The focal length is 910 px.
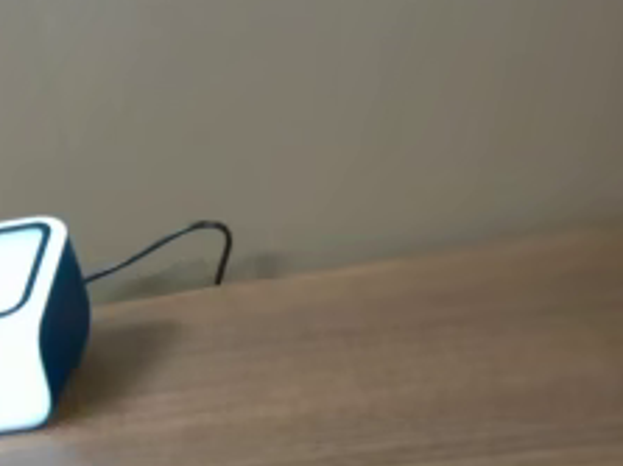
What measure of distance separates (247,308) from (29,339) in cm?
15.6

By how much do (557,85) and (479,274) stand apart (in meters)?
0.13

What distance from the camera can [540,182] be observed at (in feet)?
2.02

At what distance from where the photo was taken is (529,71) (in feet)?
1.92

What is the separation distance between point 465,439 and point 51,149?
1.172 feet

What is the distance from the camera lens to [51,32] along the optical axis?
0.59 metres

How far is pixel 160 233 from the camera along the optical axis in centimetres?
64.5

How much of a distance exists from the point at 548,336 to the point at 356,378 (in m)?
0.11

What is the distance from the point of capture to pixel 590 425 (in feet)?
1.36

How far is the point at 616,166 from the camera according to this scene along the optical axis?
60.7cm

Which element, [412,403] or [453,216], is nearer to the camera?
[412,403]

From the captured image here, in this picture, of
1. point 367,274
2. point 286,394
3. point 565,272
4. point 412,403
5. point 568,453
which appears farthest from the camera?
point 367,274

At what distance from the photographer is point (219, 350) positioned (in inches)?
21.89

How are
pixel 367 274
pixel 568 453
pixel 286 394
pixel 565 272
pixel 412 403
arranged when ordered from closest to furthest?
pixel 568 453, pixel 412 403, pixel 286 394, pixel 565 272, pixel 367 274

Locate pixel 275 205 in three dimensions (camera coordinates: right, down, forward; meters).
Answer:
(-0.025, -0.018, 0.631)

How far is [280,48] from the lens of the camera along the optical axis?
0.59 meters

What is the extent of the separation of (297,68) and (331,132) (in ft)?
0.16

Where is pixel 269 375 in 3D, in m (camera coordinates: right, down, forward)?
(-0.024, 0.082, 0.518)

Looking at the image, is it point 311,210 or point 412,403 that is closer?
point 412,403

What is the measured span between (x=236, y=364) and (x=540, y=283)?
191 millimetres

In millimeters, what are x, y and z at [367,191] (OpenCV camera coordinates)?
(38, -28, 624)

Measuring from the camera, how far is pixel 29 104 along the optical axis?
615 millimetres

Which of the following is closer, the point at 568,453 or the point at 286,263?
the point at 568,453
